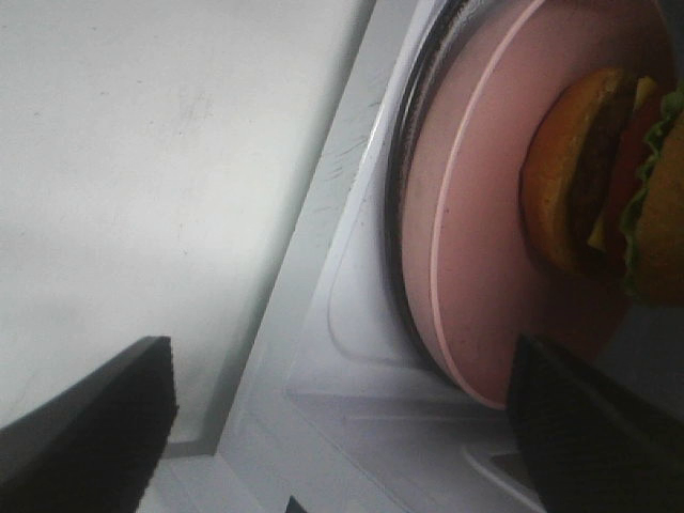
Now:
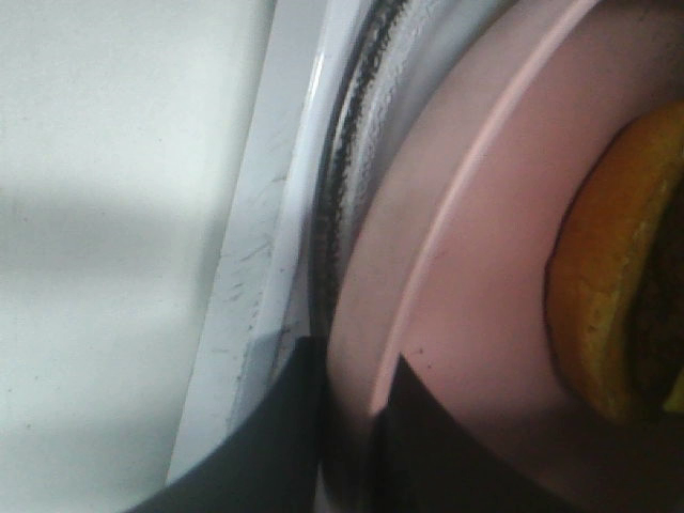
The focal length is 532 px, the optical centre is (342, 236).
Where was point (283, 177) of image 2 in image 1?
[378, 102]
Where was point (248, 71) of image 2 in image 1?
[343, 45]
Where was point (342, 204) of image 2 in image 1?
[411, 121]
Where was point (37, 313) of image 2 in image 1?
[207, 177]
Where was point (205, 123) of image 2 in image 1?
[314, 74]
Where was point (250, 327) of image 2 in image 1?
[349, 189]
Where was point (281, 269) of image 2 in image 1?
[370, 157]
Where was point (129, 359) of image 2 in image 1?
[249, 222]
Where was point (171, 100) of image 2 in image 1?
[298, 56]
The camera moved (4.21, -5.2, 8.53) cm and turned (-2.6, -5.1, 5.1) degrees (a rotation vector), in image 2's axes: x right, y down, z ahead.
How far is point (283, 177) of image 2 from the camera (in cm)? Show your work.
Same point in image 1: (378, 102)
Lens distortion: small
Corrected for the turn = (378, 102) rotated by (2.6, 5.1, -5.1) degrees = (413, 70)
Shift in x = 413 − 283 = 130 px
Pixels from centre = 413 − 342 = 71 px
Depth = (focal length × move right − pixels from centre × move ahead) / shift = (532 × 4.21 − 71 × 8.53) / 130 = (2239.72 − 605.63) / 130 = 1634.09 / 130 = 12.6 cm
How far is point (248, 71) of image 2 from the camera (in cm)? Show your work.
Same point in image 1: (343, 45)
Lens distortion: small
Corrected for the turn = (343, 45) rotated by (2.6, 5.1, -5.1) degrees = (372, 15)
Shift in x = 372 − 248 = 124 px
Pixels from centre = 372 − 342 = 30 px
Depth = (focal length × move right − pixels from centre × move ahead) / shift = (532 × 4.21 − 30 × 8.53) / 124 = (2239.72 − 255.9) / 124 = 1983.82 / 124 = 16.0 cm
